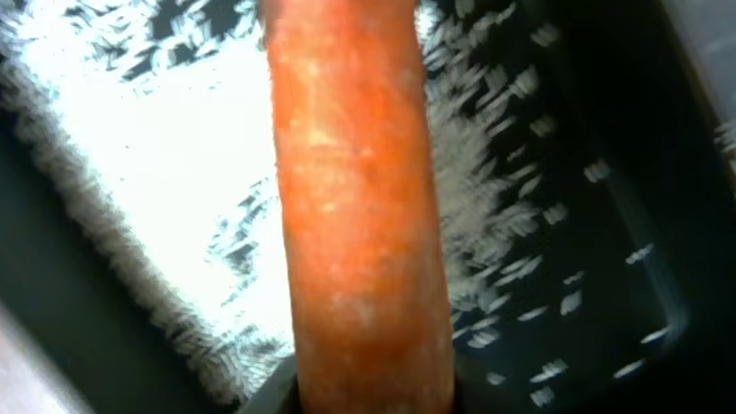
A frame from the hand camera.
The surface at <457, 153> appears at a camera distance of 0.15 metres.
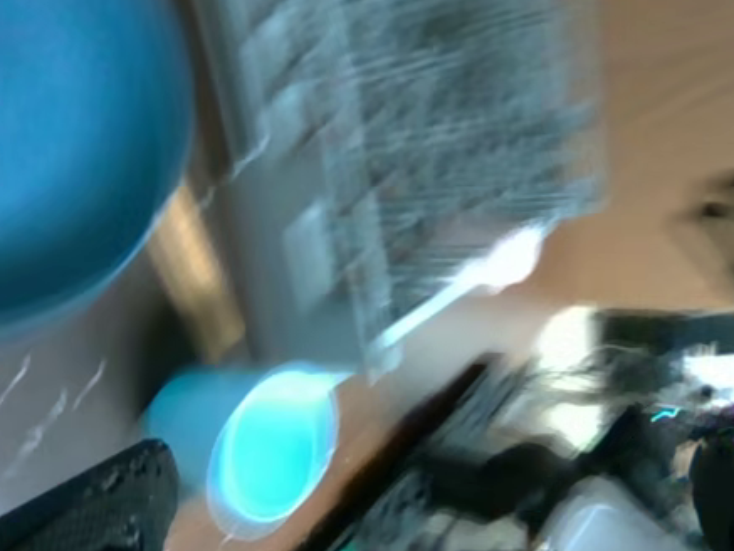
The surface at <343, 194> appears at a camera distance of 0.33 metres.
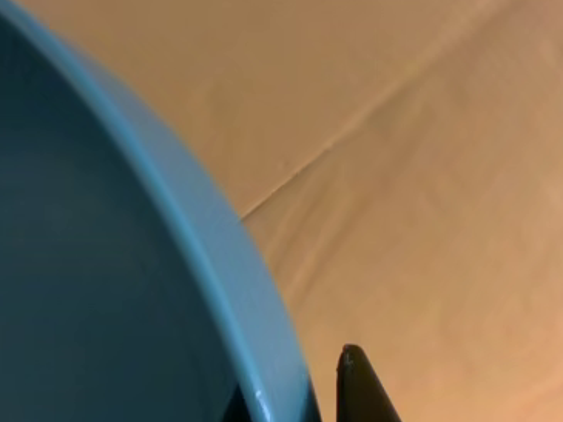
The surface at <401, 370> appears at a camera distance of 0.46 metres.
